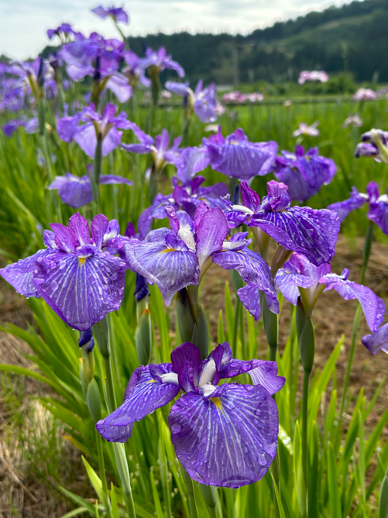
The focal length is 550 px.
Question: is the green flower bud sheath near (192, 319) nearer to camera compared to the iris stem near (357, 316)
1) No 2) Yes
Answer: 2) Yes

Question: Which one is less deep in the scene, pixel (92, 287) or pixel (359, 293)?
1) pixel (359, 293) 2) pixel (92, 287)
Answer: 2) pixel (92, 287)

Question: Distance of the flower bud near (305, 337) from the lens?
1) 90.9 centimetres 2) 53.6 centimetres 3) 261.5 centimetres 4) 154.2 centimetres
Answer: 2) 53.6 centimetres

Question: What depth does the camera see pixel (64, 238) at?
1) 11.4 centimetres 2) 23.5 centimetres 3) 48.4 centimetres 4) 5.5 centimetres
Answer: 3) 48.4 centimetres

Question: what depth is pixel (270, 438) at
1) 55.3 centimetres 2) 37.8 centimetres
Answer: 2) 37.8 centimetres

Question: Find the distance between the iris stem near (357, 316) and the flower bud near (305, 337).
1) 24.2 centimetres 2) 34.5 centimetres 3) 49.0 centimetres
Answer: 1) 24.2 centimetres

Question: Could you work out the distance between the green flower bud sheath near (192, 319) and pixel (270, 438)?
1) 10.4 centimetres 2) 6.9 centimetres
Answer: 1) 10.4 centimetres

